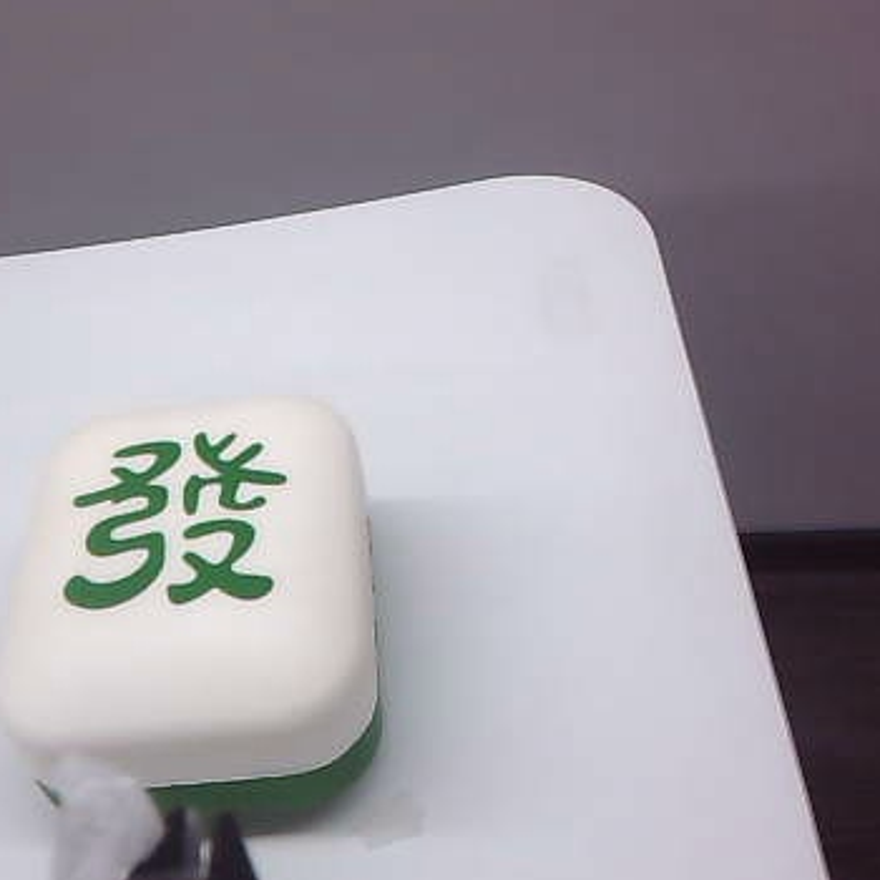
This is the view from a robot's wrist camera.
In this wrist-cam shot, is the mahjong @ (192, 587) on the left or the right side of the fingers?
Left.

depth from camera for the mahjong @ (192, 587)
Around 10.1 inches.

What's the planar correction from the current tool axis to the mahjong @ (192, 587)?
Left 0.8 inches and down 3.5 inches.

